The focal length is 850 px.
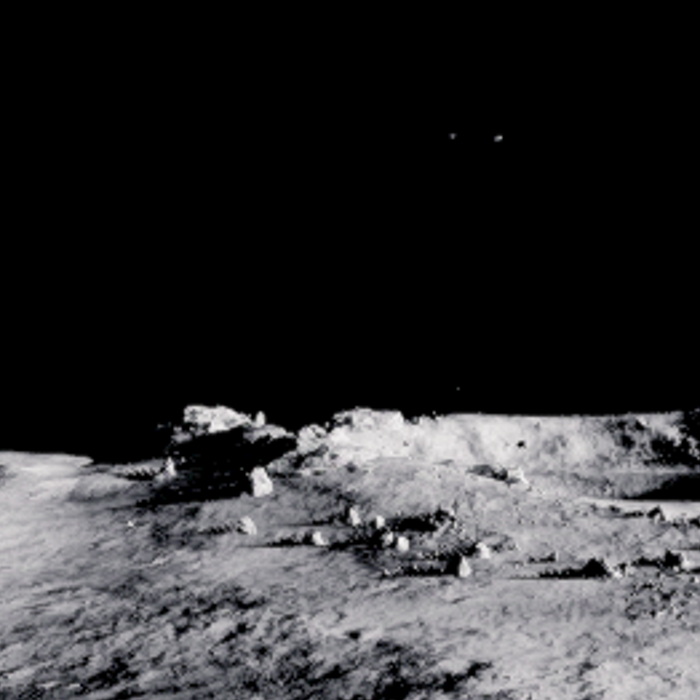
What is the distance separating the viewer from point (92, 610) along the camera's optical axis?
3811 cm

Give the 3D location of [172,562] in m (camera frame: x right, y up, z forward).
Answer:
(-12.38, -15.18, 57.81)

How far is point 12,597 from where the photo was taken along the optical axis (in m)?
43.8

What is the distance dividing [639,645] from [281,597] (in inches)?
747

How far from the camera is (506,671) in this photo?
21.8m

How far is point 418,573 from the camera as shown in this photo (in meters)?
47.0

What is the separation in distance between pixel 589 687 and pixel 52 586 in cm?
3706

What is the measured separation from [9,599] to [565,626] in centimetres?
2860

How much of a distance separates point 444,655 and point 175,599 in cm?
1958

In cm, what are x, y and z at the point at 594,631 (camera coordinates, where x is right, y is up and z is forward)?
(795, -951, 2803)

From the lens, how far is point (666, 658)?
23.0m

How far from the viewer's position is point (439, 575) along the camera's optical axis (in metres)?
45.4

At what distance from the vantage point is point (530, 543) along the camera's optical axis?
5778 cm

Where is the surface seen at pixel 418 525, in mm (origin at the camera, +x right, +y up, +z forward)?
(5206, -14392, 67017)

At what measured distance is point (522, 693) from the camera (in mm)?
18658

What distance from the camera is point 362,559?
54.5 meters
